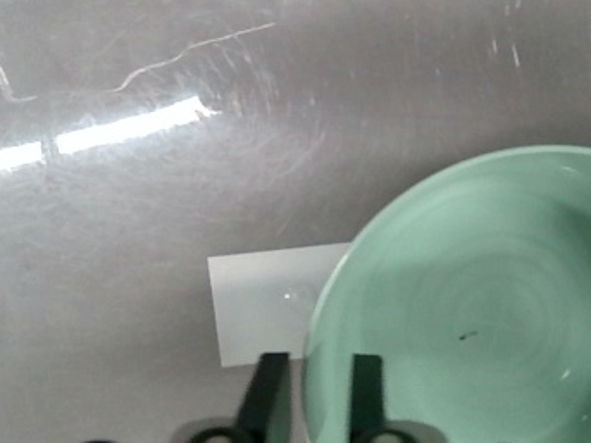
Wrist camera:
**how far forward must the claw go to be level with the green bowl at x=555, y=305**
5 centimeters.

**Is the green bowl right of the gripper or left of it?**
Right.

